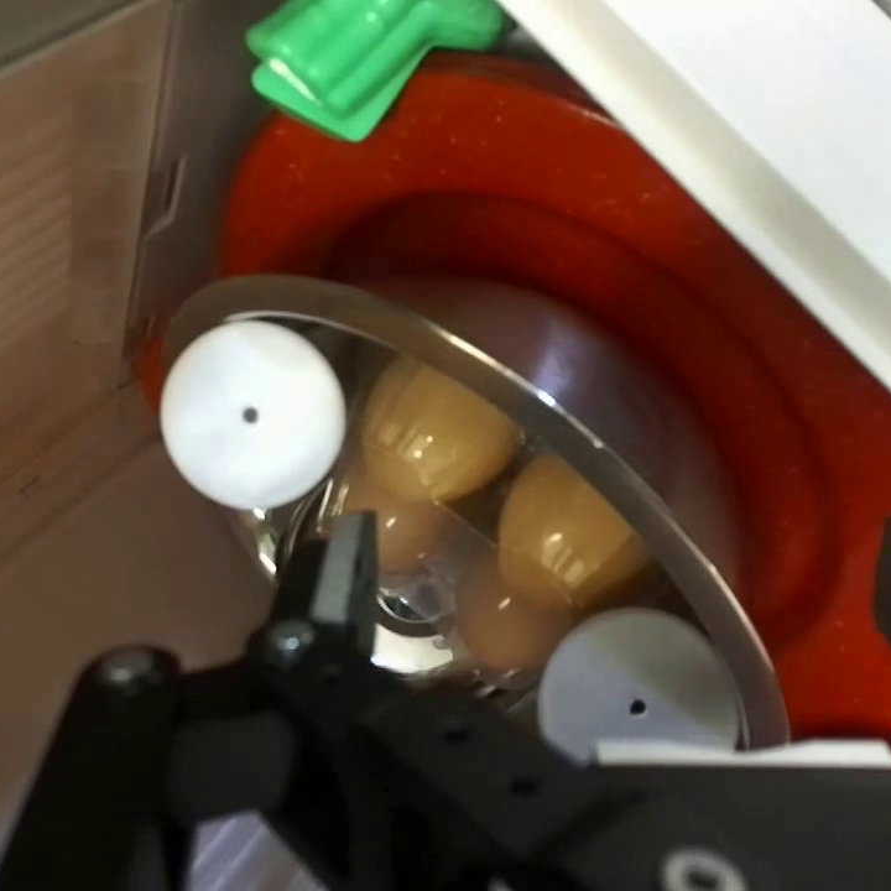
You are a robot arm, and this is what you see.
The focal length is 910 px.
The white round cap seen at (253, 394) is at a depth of 0.212 m.
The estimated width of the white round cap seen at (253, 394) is 0.044 m.
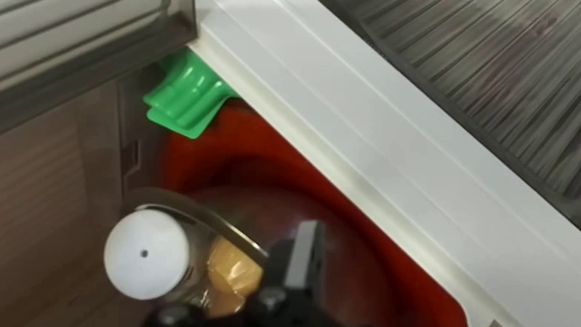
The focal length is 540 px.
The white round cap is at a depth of 0.276 m.
